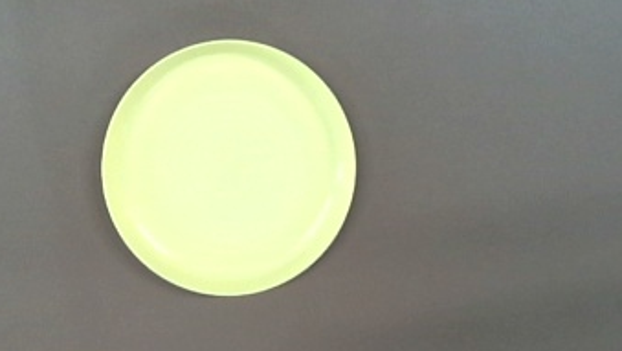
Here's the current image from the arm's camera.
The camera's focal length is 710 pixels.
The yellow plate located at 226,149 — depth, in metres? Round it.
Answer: Roughly 0.52 metres
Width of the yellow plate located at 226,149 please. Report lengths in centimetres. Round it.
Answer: Roughly 18 centimetres
